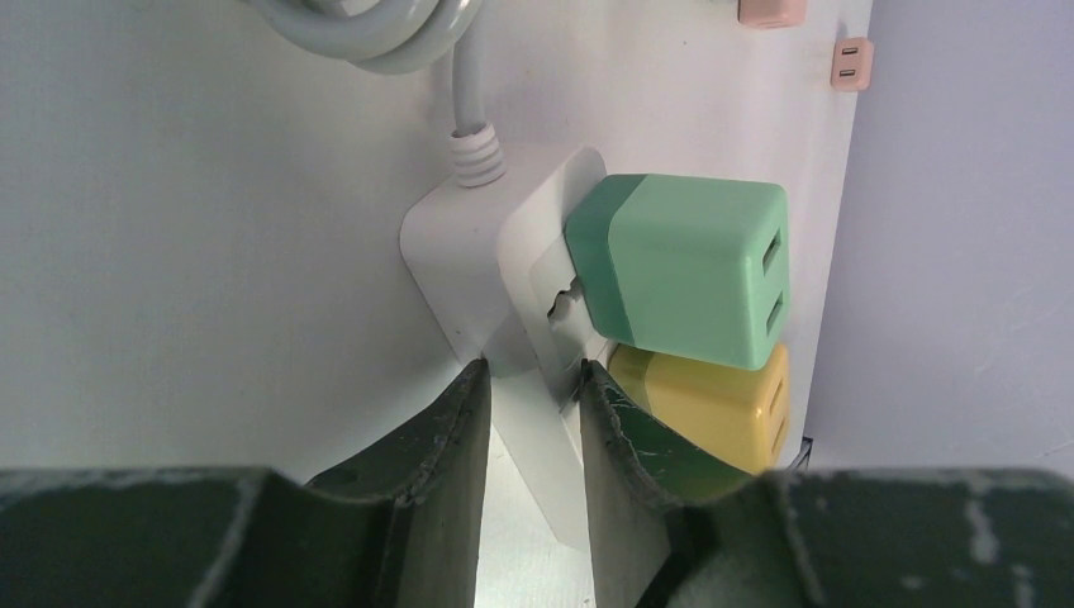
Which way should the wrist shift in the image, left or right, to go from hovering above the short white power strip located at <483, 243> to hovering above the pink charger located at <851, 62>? right
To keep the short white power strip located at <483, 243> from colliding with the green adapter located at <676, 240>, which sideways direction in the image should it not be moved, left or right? right
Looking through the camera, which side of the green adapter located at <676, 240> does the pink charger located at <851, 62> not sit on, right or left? left
